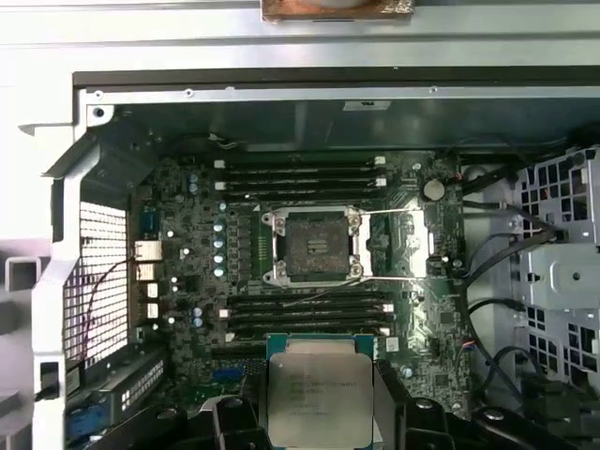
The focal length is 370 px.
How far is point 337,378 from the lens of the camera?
0.152m

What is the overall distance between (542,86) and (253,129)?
0.188m

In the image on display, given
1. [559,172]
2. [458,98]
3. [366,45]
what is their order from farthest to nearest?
1. [366,45]
2. [559,172]
3. [458,98]

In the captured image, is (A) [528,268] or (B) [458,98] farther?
(A) [528,268]

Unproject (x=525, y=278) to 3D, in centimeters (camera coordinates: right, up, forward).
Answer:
(17.3, -3.8, 28.0)

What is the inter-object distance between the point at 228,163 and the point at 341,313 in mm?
175

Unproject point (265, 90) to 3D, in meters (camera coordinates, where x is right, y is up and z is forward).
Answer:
(-0.018, 0.077, 0.206)

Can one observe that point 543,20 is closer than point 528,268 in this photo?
No

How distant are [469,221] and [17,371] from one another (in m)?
0.463

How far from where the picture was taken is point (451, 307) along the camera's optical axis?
0.354 metres

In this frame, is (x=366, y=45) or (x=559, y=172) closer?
(x=559, y=172)

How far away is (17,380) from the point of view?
1.152ft

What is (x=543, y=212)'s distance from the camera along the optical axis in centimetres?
33.5

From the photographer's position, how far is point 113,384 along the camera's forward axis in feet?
0.814

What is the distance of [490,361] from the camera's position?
33.7cm

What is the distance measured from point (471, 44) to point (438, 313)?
11.17 inches

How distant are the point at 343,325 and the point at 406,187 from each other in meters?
0.144

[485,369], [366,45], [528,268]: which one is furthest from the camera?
[366,45]

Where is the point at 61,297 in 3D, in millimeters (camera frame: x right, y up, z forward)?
(-126, -37, 196)

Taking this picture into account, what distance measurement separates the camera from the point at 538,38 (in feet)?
1.293

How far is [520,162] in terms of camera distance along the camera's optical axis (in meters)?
0.364

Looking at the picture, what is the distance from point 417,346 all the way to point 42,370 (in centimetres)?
29.6

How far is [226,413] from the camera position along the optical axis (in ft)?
0.335
